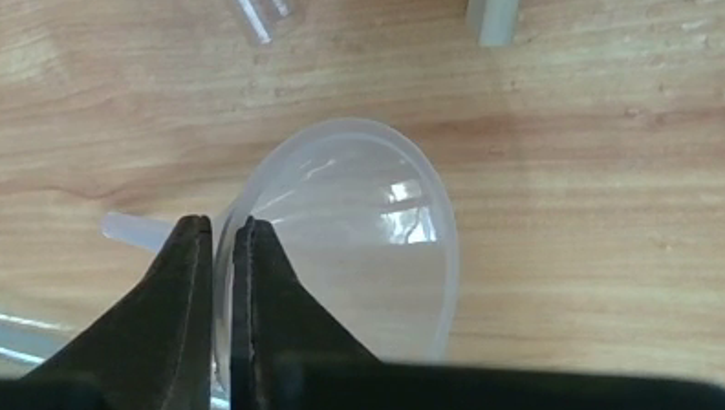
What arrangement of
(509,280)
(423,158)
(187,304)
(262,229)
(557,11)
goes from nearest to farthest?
(187,304), (262,229), (557,11), (423,158), (509,280)

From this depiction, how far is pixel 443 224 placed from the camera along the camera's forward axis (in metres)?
0.201

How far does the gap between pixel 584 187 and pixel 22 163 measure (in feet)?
0.505

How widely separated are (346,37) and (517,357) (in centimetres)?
10.6

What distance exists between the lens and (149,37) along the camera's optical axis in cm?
18.9

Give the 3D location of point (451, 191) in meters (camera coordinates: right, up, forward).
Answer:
(0.021, 0.004, 0.203)

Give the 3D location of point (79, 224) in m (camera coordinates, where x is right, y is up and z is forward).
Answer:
(-0.086, -0.006, 0.231)

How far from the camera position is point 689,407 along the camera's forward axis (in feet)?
0.122

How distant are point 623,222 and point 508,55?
0.051 metres

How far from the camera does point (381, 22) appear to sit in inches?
7.03

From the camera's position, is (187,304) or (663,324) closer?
(187,304)

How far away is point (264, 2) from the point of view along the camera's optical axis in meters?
0.179

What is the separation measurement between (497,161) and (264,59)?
0.061m

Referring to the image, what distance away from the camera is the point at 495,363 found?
0.770 feet

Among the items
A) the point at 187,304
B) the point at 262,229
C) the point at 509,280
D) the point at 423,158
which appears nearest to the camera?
the point at 187,304

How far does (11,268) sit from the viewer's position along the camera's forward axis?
9.76 inches

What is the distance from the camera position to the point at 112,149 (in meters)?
0.212

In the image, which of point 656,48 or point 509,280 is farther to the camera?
point 509,280

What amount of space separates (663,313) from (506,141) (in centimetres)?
6.3

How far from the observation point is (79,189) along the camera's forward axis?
22.3 centimetres

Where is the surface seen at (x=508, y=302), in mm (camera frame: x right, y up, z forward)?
(37, -25, 222)

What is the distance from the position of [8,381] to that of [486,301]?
196mm

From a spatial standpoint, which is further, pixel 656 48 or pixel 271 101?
pixel 271 101
